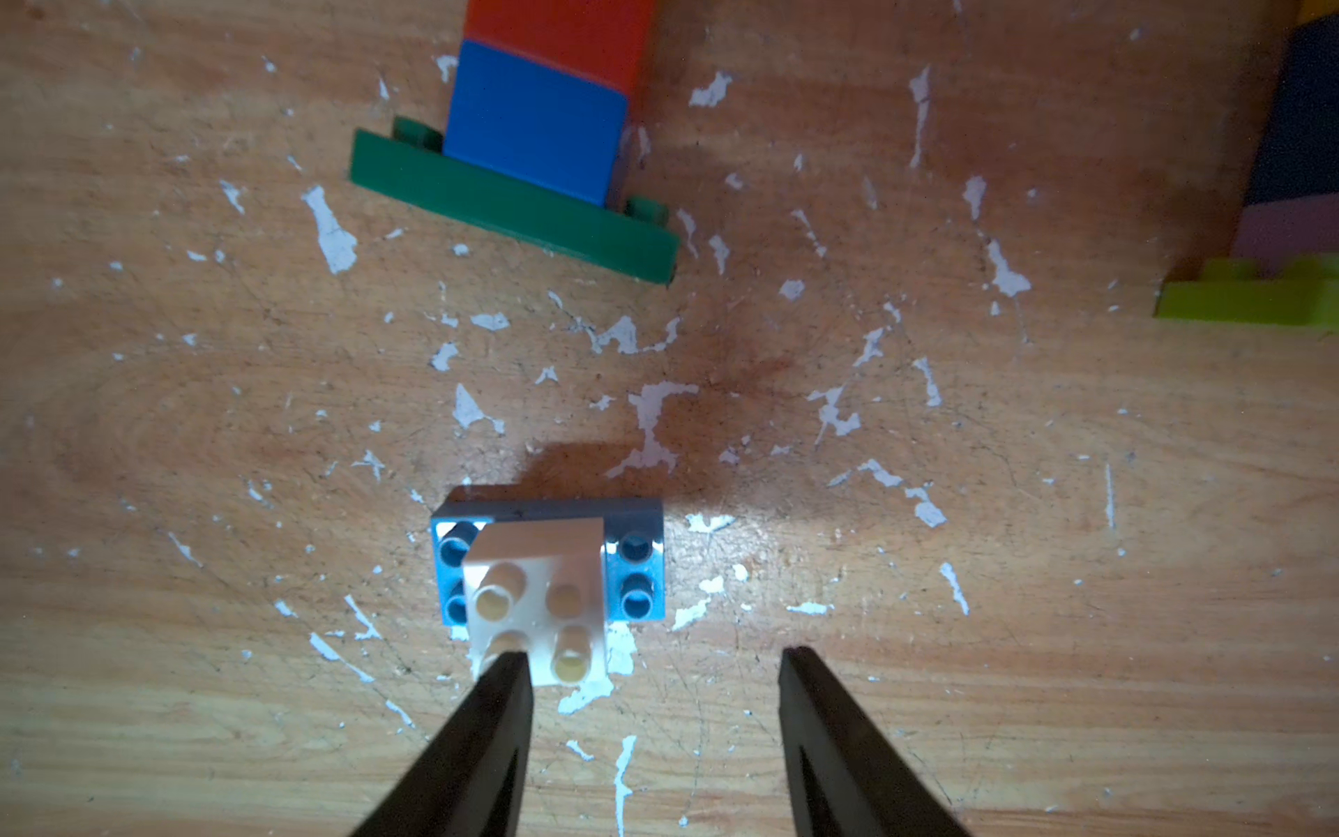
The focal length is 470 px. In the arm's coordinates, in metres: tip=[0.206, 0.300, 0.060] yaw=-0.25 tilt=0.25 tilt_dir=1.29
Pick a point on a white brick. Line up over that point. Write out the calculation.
White brick: pixel (537, 593)
Spot straight below the gripper: (657, 578)
Offset right in the picture ≈ -0.028 m
Offset up in the picture ≈ 0.008 m, ignoring height (the point only appears below the landing spot because of the viewpoint)
Picture right, in the arm's axes = (cos(yaw), sin(yaw)) = (cos(-0.25), sin(-0.25)) = (0.969, -0.247)
Picture up, in the arm's axes = (-sin(yaw), cos(yaw)) = (0.247, 0.969)
Move = offset right * picture right + offset up * picture up = -0.028 * (0.969, -0.247) + 0.008 * (0.247, 0.969) = (-0.025, 0.015) m
Goal = tip + move = (0.206, 0.300) + (-0.025, 0.015) = (0.181, 0.315) m
Length of the move = sqrt((-0.025)^2 + 0.015^2) = 0.029 m
Lined up to begin with (within 0.02 m)? 0.029 >= 0.02, so no
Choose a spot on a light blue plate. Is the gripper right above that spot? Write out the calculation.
Light blue plate: pixel (639, 573)
Spot straight below the gripper: (657, 578)
Offset right in the picture ≈ -0.005 m
Offset up in the picture ≈ 0.002 m
Picture right, in the arm's axes = (cos(yaw), sin(yaw)) = (cos(-0.25), sin(-0.25)) = (0.969, -0.247)
Picture up, in the arm's axes = (-sin(yaw), cos(yaw)) = (0.247, 0.969)
Move = offset right * picture right + offset up * picture up = -0.005 * (0.969, -0.247) + 0.002 * (0.247, 0.969) = (-0.004, 0.003) m
Goal = tip + move = (0.206, 0.300) + (-0.004, 0.003) = (0.202, 0.303) m
Length of the move = sqrt((-0.004)^2 + 0.003^2) = 0.005 m
Lined up (within 0.02 m)? 0.005 < 0.02, so yes
